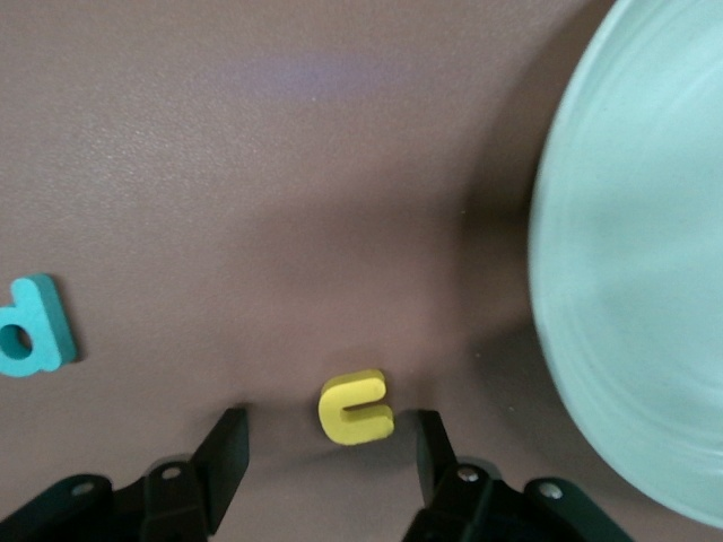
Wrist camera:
Relative to the jaws, the side-to-side position of the small yellow foam letter @ 357,426 is 0.8cm to the right.
Relative to the jaws, the side-to-side position of the blue g-like letter @ 36,313 is 9.4cm to the left.
